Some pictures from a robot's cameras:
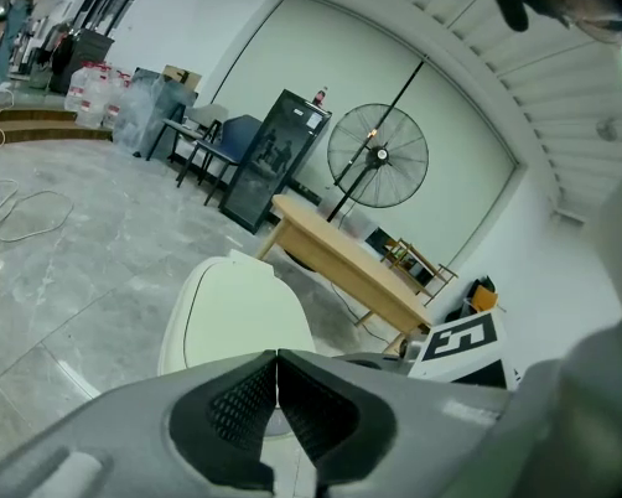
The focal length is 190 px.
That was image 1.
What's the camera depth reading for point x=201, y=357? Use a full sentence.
The z-distance from the camera to point x=201, y=357 is 6.1 inches.
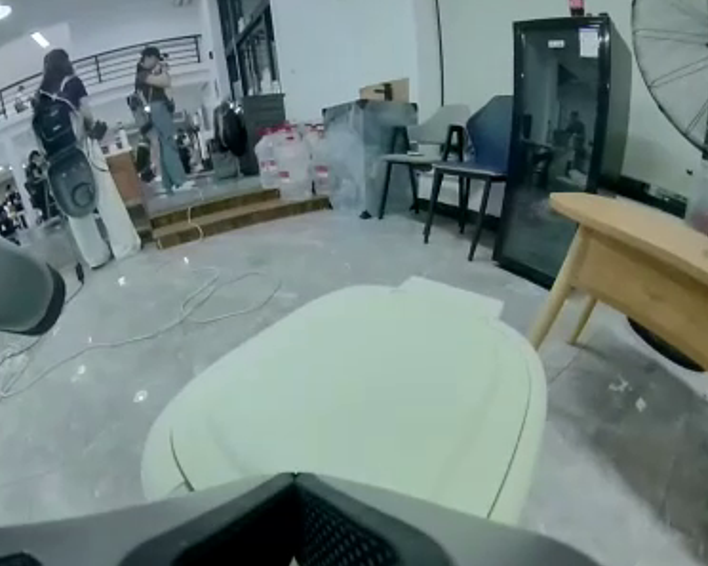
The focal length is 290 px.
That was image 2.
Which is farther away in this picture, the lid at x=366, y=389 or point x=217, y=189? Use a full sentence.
Of the lid at x=366, y=389 and point x=217, y=189, the one with the larger depth is point x=217, y=189.
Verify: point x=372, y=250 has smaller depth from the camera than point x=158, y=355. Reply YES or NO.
NO
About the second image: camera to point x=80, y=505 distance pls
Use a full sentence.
In camera coordinates, point x=80, y=505 has a depth of 12.5 inches.
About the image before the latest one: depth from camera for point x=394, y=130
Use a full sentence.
Point x=394, y=130 appears at a camera distance of 50.1 inches.
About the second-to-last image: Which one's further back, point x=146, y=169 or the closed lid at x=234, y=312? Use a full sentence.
Of point x=146, y=169 and the closed lid at x=234, y=312, the more distant from the viewpoint is point x=146, y=169.
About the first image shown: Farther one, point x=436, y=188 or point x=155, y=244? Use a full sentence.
Of point x=436, y=188 and point x=155, y=244, the more remote from the camera is point x=436, y=188.
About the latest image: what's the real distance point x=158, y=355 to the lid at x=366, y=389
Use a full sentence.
Between point x=158, y=355 and the lid at x=366, y=389, the distance is 36.1 inches.
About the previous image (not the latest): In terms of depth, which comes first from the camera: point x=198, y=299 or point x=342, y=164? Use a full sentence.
Weighing point x=198, y=299 against point x=342, y=164 for camera distance, the nearer is point x=198, y=299.
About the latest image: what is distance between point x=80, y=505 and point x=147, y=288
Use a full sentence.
The direct distance between point x=80, y=505 and point x=147, y=288 works out to 44.6 inches.
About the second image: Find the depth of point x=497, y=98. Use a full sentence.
The camera sees point x=497, y=98 at a depth of 58.7 inches.
